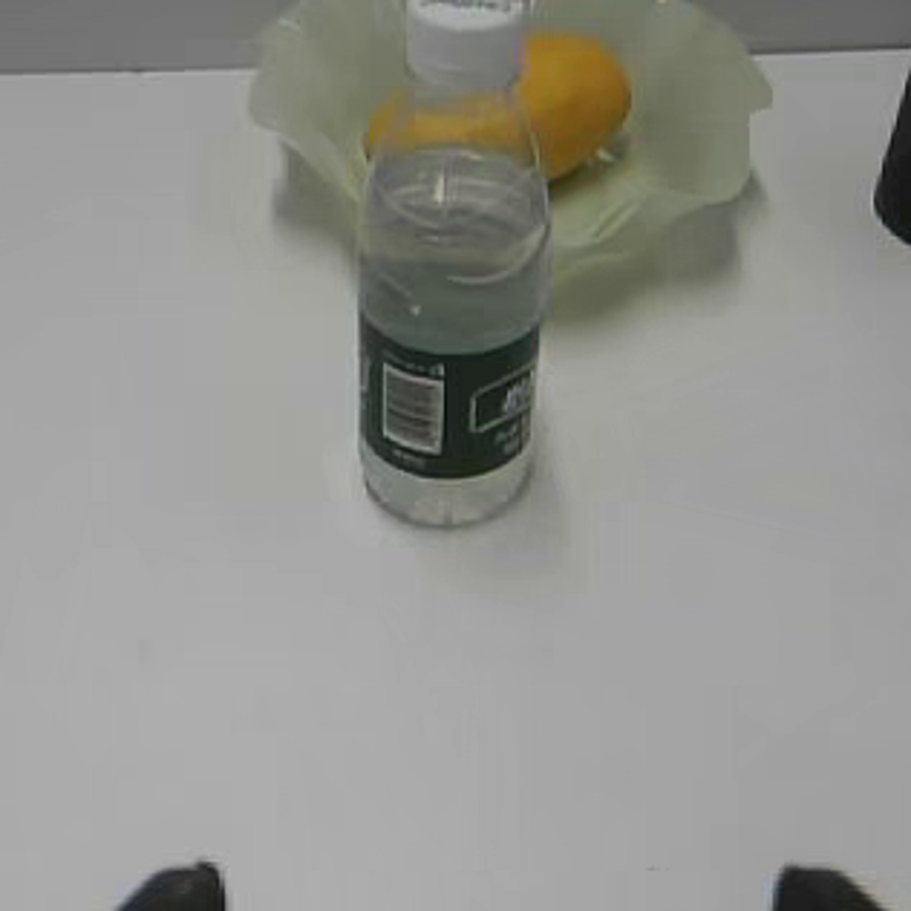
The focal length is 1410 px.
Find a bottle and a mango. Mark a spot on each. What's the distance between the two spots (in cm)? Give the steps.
Bottle: pixel (456, 206), depth: about 38.8 cm
Mango: pixel (572, 90), depth: about 58.4 cm
Offset across the image: about 11.0 cm
Depth offset = 58.4 - 38.8 = 19.6 cm
Total distance = sqrt(offset across the image^2 + depth offset^2) = sqrt(11.0^2 + 19.6^2) = 22.5 cm
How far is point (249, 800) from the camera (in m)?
0.394
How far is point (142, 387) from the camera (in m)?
0.512
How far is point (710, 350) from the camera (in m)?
0.542
